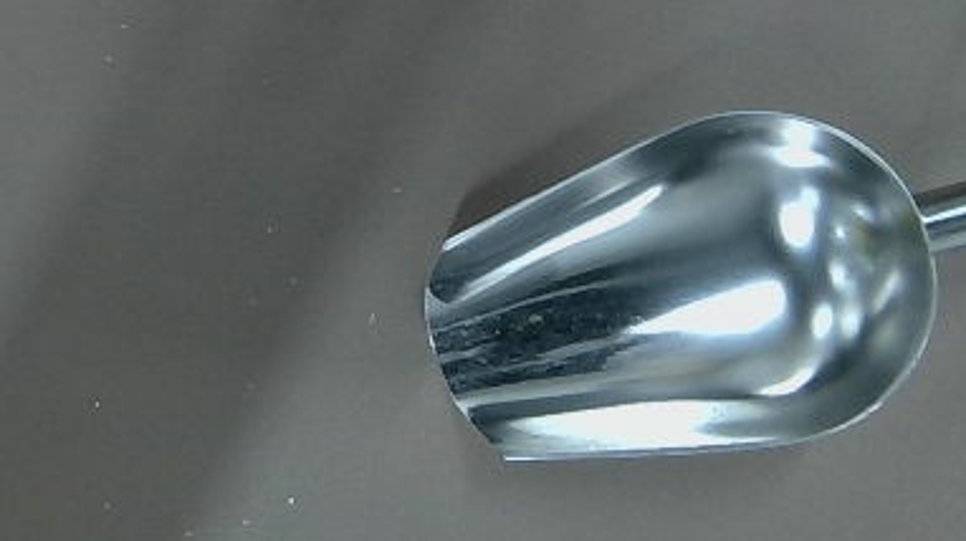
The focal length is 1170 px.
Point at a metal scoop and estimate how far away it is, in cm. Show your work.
Pixel: (721, 286)
Opposite edges: (792, 116), (813, 437)
Span in the image = sqrt((813 - 792)^2 + (437 - 116)^2) = 322 px
Real span ≈ 9.3 cm
Depth = focal length * real span / span in the image = 1170 * 9.3 / 322 = 33.8 cm
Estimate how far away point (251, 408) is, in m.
0.378
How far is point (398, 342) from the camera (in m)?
0.378
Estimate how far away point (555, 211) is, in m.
0.355
